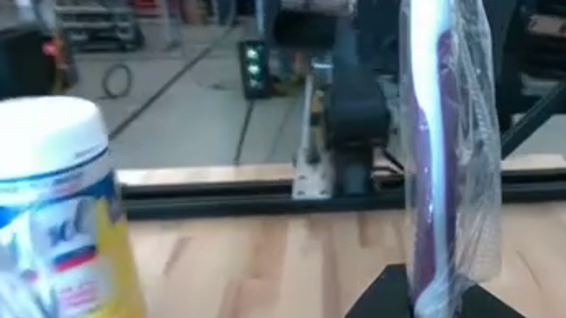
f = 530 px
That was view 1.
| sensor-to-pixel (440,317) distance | 0.08 m. |
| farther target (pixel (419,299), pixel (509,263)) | Pixel (509,263). |
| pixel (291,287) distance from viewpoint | 0.57 m. |
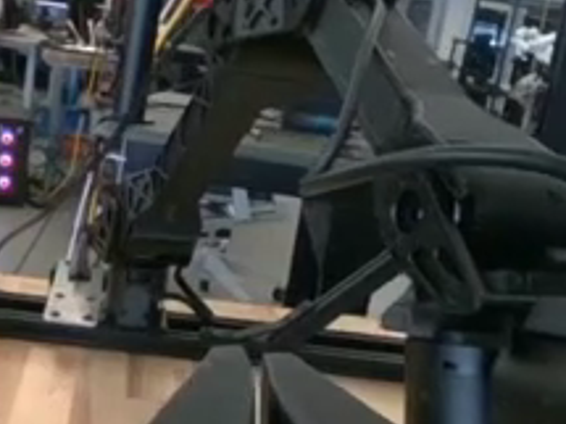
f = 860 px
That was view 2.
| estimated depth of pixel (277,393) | 0.09 m. |
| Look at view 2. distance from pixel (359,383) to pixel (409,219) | 0.49 m. |
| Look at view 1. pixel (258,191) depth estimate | 0.73 m. |
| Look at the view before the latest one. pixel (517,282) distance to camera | 0.53 m. |
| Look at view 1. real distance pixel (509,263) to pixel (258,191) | 0.34 m. |
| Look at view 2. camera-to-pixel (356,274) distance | 0.84 m. |
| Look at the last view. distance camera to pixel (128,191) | 0.75 m. |
